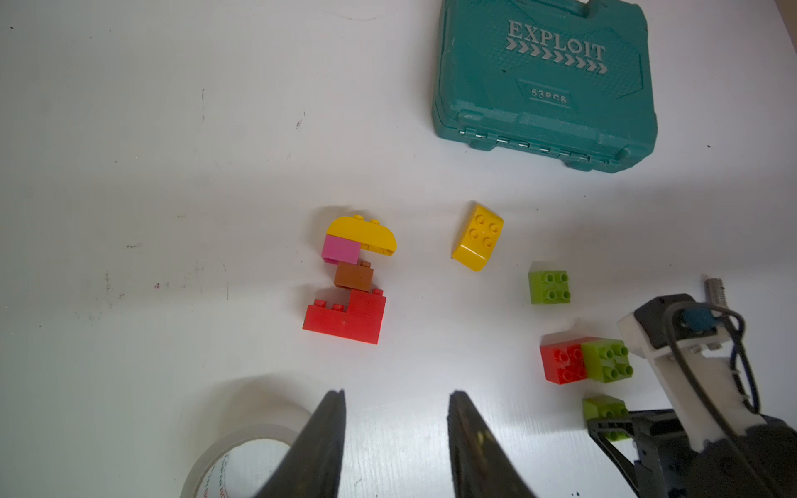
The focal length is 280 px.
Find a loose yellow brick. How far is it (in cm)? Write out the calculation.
Location: (476, 237)
Edge pixels: (466, 266), (490, 211)
Apparent size = sqrt((490 - 466)**2 + (266 - 211)**2) = 60 px
Physical size ~ 5.9 cm
Distance = focal length * physical size / apparent size = 280 * 5.9 / 60 = 27.5 cm
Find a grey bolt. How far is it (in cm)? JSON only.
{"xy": [715, 288], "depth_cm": 32.5}
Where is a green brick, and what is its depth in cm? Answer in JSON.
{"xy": [550, 286], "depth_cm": 28.3}
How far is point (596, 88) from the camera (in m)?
0.294
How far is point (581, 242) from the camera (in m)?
0.317
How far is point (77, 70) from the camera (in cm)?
26.5
